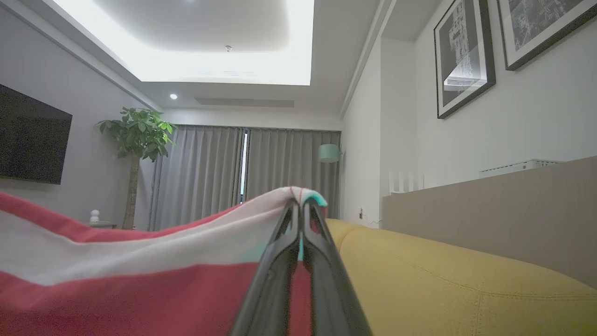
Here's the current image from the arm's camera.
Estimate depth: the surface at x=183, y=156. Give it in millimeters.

about 3740 millimeters

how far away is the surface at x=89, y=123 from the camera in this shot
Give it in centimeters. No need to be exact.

about 253 centimeters

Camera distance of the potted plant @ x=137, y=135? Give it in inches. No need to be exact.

about 112 inches

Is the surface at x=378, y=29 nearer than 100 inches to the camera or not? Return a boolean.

true

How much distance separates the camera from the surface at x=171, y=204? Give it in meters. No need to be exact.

about 3.63 meters

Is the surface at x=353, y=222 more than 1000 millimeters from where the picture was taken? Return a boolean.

true

